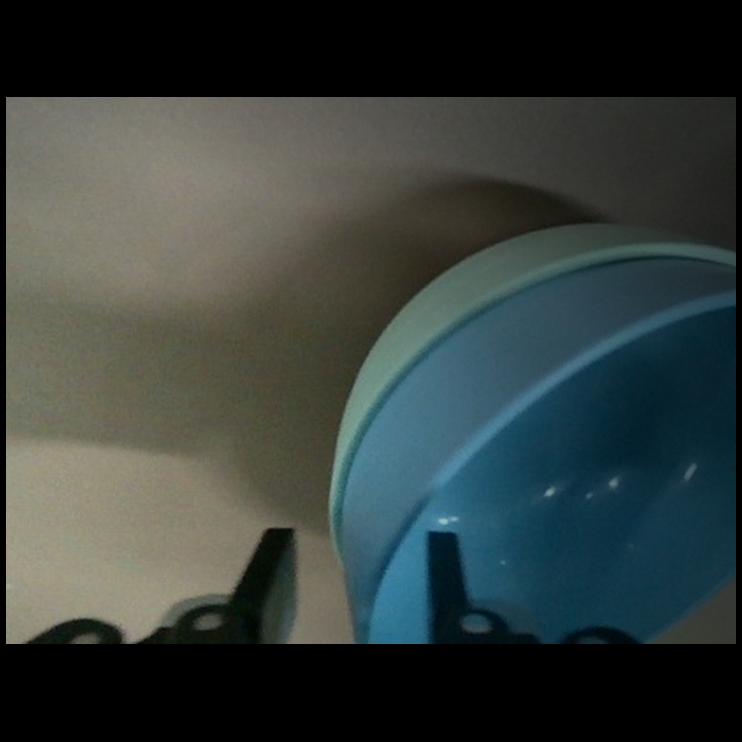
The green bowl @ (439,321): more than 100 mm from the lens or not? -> yes
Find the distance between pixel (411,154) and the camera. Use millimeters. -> 172 mm
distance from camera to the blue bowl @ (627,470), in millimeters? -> 217 mm
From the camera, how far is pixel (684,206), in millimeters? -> 192 mm
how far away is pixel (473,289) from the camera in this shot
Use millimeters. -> 150 mm
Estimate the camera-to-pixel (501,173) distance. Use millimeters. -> 179 mm
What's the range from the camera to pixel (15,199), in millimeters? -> 165 mm
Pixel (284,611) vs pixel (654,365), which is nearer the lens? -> pixel (284,611)
